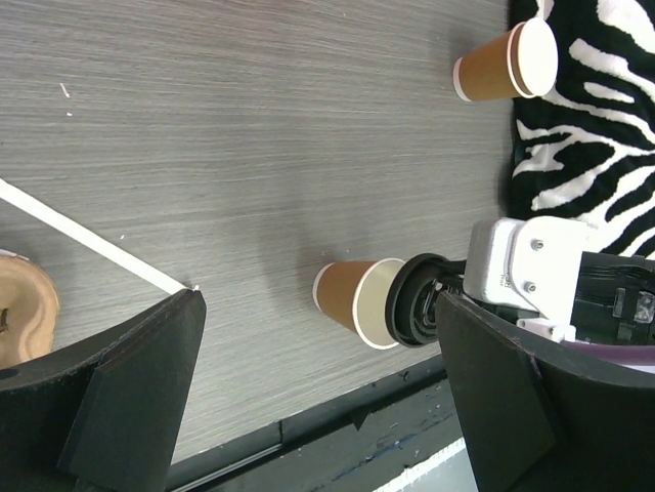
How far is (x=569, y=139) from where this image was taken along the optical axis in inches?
22.64

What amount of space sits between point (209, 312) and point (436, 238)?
0.324 metres

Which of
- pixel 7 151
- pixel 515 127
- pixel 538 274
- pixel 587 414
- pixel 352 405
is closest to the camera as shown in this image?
pixel 587 414

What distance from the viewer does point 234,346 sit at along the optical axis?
399 millimetres

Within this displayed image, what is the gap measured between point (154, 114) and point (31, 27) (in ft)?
0.317

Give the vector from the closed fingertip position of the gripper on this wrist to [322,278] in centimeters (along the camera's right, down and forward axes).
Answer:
(-0.3, 1.4, 28.2)

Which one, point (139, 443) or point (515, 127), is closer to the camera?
point (139, 443)

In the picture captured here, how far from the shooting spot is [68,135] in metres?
0.307

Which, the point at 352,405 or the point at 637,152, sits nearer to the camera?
the point at 352,405

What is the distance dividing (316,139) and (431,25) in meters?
0.243

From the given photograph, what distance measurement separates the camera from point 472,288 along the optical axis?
7.72 inches

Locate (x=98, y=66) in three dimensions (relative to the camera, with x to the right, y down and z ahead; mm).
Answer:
(-183, -145, 316)

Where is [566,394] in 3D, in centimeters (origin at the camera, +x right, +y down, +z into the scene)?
(4.2, 2.6, 7.0)

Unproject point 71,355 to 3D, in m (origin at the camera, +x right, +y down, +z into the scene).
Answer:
(-0.054, 0.023, 0.084)

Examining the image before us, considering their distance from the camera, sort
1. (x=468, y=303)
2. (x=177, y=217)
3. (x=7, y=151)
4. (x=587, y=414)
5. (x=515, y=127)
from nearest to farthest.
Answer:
(x=587, y=414) → (x=468, y=303) → (x=7, y=151) → (x=177, y=217) → (x=515, y=127)

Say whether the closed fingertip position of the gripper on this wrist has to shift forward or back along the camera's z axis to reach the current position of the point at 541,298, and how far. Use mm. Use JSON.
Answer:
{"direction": "forward", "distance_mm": 33}

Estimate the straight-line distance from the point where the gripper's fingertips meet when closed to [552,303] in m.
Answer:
0.111

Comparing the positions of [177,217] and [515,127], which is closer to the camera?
[177,217]

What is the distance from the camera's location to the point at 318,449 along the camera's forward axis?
1.526 ft

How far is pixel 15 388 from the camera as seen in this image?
0.059 meters

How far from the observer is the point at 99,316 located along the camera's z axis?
1.079ft

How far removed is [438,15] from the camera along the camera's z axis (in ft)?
1.728

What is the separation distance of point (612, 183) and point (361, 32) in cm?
40.4

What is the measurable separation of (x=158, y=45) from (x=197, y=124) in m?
0.070

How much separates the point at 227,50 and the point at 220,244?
0.181 metres

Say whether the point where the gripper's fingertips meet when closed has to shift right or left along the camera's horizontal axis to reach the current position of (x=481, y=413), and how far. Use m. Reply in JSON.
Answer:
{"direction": "right", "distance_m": 0.044}

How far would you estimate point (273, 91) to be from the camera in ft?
1.319
